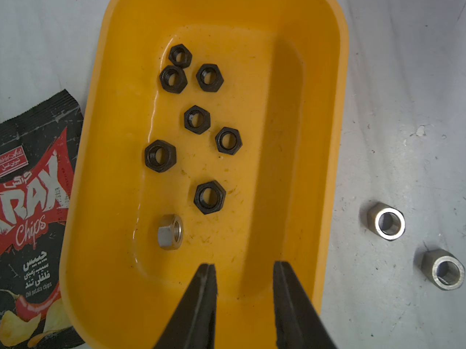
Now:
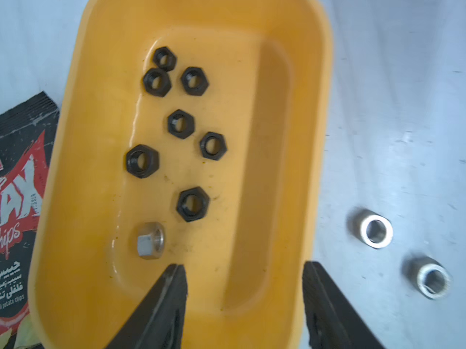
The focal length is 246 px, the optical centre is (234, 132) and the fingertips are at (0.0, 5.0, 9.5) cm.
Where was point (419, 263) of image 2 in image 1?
[432, 255]
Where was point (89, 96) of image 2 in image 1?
[110, 95]
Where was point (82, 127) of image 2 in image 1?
[104, 124]
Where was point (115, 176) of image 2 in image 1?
[135, 171]
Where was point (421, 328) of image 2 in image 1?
[434, 318]
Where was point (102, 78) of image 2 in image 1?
[121, 76]
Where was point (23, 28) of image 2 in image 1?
[43, 29]
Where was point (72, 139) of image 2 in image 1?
[96, 136]
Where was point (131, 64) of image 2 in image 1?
[149, 61]
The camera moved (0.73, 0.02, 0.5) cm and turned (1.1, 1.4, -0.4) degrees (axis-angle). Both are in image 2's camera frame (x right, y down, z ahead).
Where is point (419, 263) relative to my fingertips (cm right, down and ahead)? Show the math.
Same point in image 1: (432, 255)
Lens distortion: small
With the camera's turn undone = (432, 255) rotated by (-1.1, -1.4, 0.4) degrees = (423, 260)
Parallax in x = 423 - 419 = 4 px, too small to triangulate
Depth by eye ~ 18.6 cm
Right of the camera ~ 14.0 cm
Down from the camera ~ 9.3 cm
From the fingertips = (right, down, depth) - fingertips = (14.0, 9.3, 18.6) - (0.0, 5.0, 9.5) = (14.0, 4.3, 9.1) cm
Would the fingertips close on that exact spot? no
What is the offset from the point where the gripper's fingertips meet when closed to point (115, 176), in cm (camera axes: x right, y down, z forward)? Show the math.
Same point in image 1: (135, 171)
Lens distortion: small, but non-square pixels can throw off triangulation
Depth by eye ~ 19.4 cm
Right of the camera ~ -9.4 cm
Down from the camera ~ 3.3 cm
From the fingertips = (right, down, depth) - fingertips = (-9.4, 3.3, 19.4) - (0.0, 5.0, 9.5) = (-9.4, -1.7, 9.9) cm
Would the fingertips close on that exact spot? no
